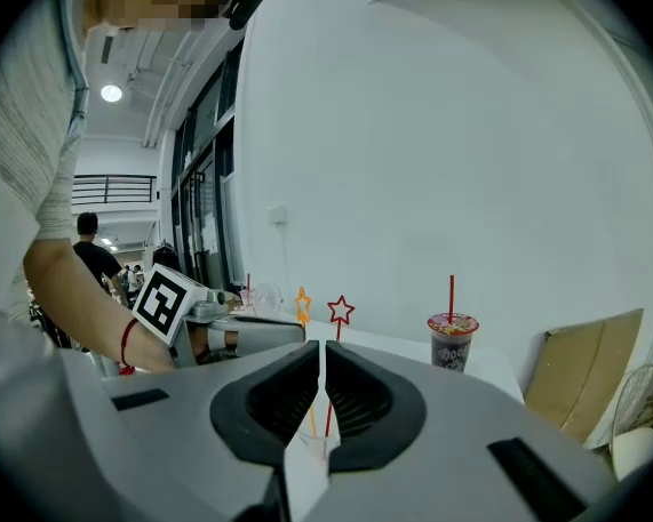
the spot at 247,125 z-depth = 0.916 m
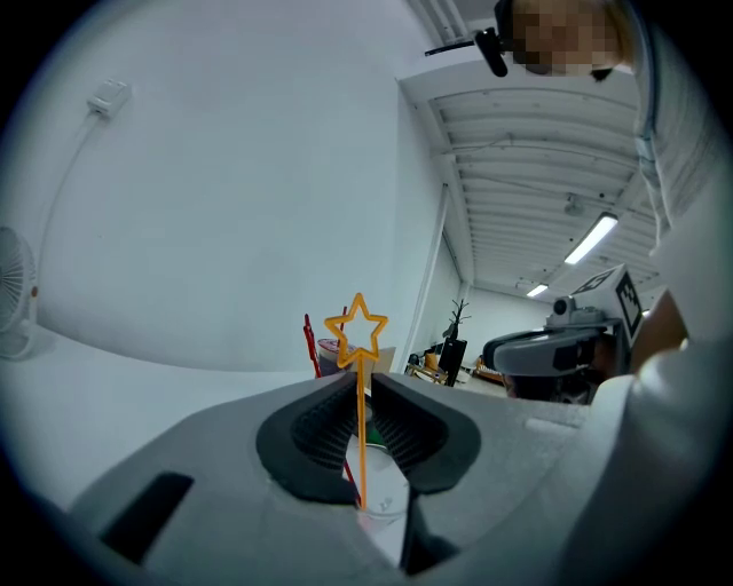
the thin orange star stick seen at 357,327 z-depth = 0.871 m
